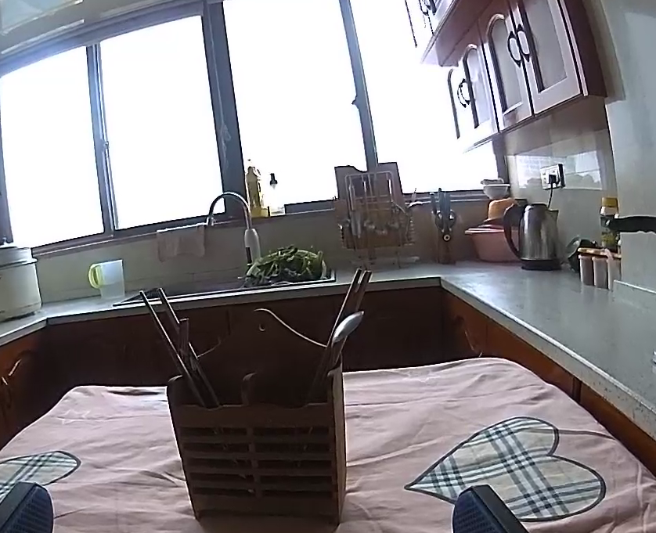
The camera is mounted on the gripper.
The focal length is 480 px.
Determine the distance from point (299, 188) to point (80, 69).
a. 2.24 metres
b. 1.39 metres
b
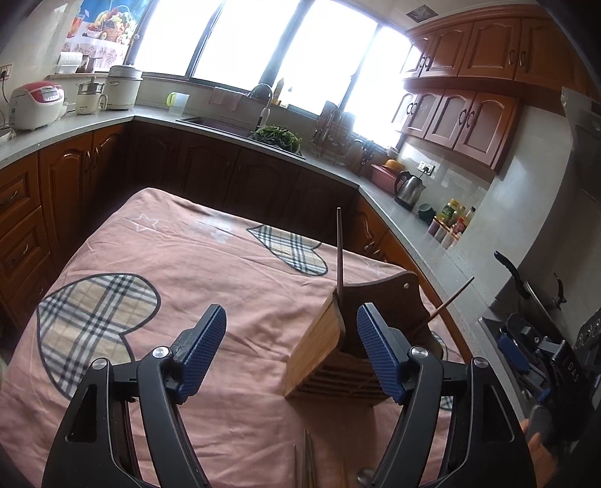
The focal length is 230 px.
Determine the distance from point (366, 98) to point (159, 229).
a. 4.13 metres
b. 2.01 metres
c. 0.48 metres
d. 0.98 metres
b
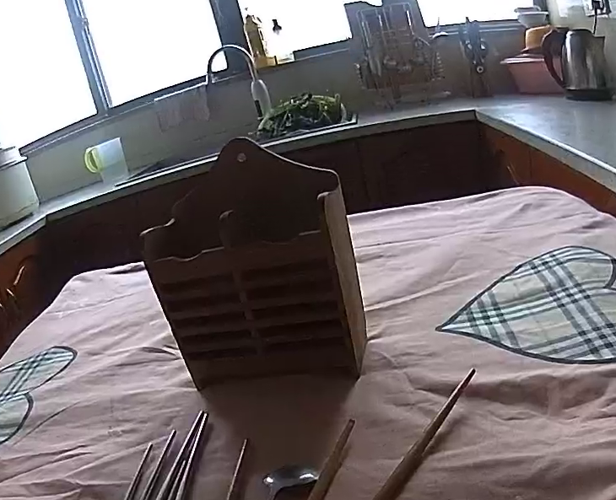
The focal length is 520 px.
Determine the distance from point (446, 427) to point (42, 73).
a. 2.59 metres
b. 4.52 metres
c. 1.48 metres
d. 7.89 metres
a
